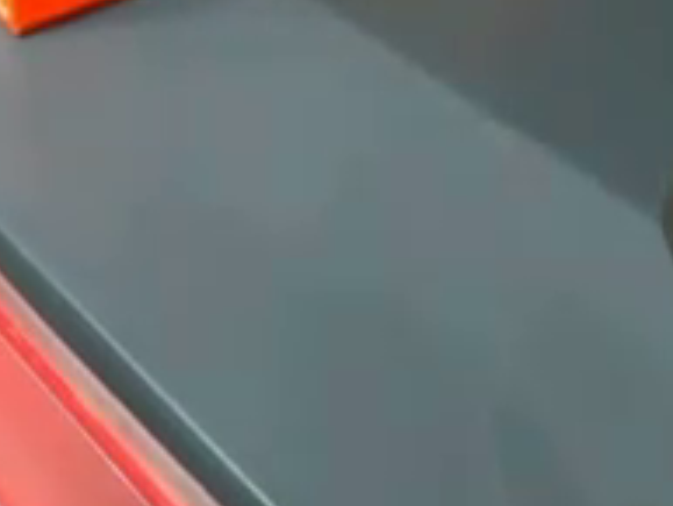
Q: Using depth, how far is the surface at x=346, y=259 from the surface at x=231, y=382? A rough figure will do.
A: about 5 cm
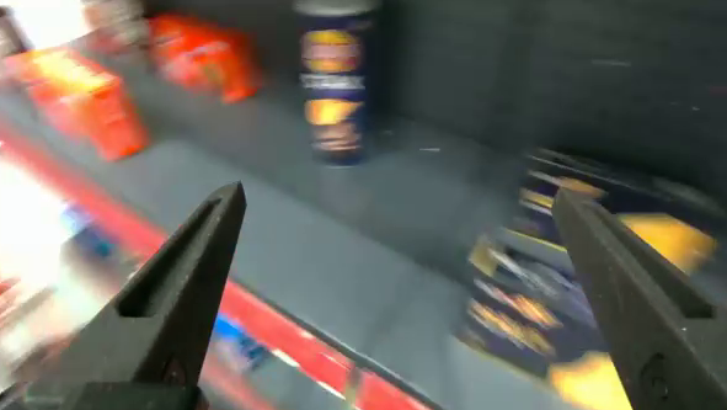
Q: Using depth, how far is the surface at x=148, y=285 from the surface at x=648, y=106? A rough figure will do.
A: about 46 cm
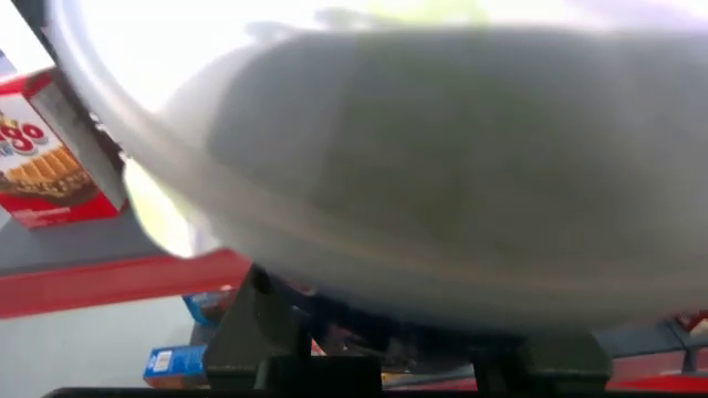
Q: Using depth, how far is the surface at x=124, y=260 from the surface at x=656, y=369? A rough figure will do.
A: about 80 cm
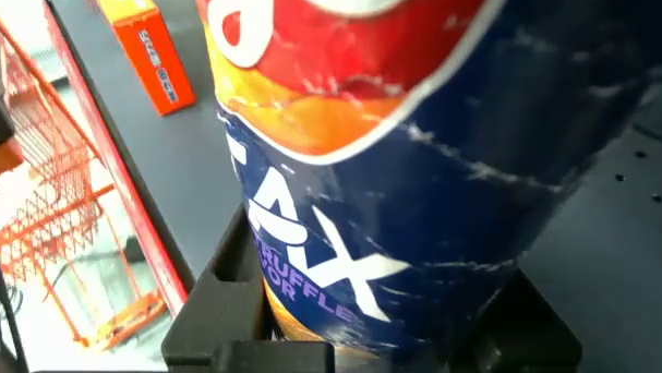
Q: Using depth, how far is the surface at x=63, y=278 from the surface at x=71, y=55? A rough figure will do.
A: about 99 cm
